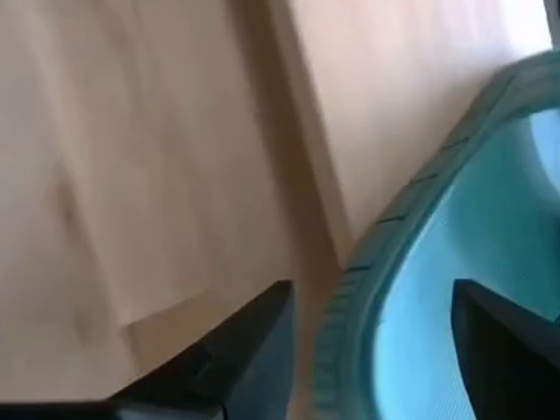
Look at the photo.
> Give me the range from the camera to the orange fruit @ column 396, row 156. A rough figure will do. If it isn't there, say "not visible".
not visible
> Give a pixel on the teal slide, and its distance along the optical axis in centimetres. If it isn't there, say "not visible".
column 523, row 202, 21cm
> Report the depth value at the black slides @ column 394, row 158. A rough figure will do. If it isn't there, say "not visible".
not visible
